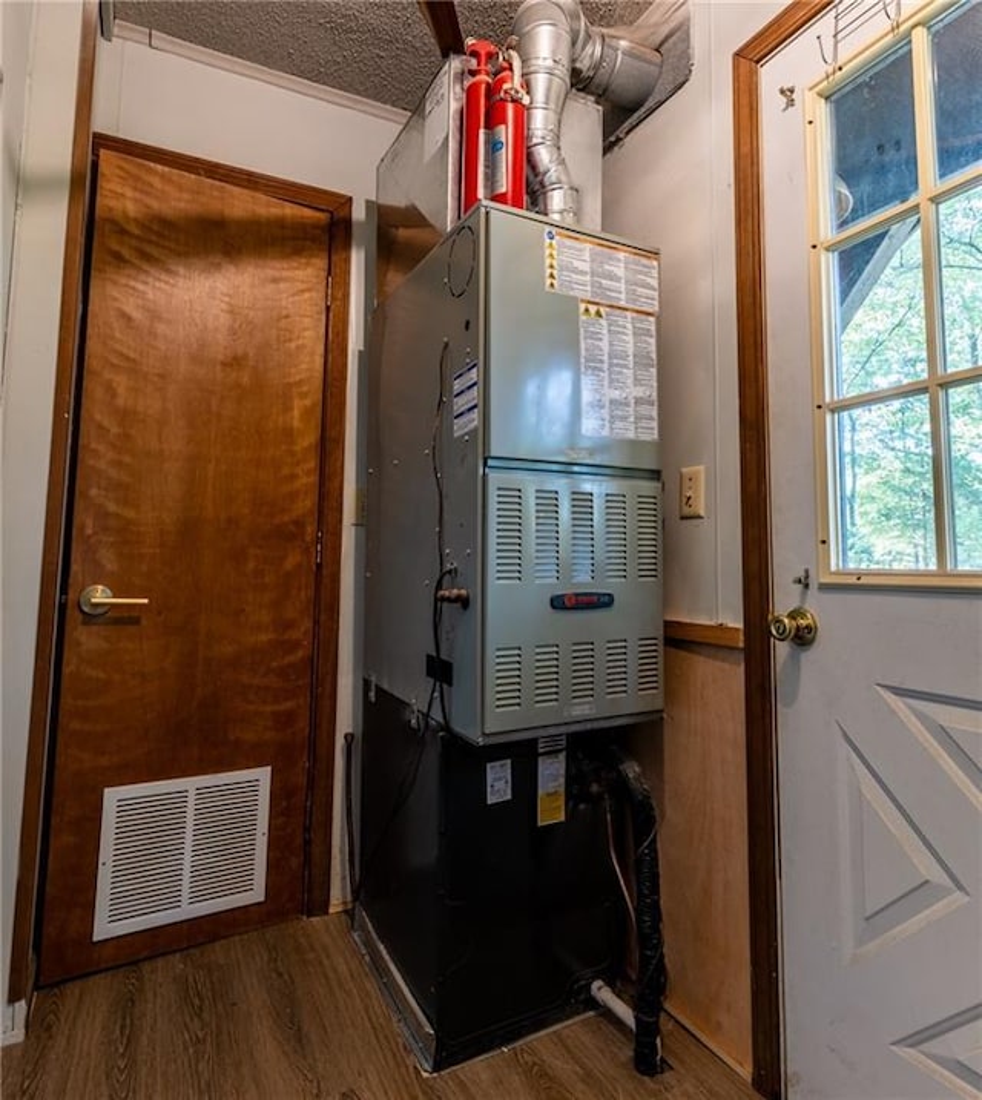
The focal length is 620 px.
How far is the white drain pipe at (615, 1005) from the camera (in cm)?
152.2
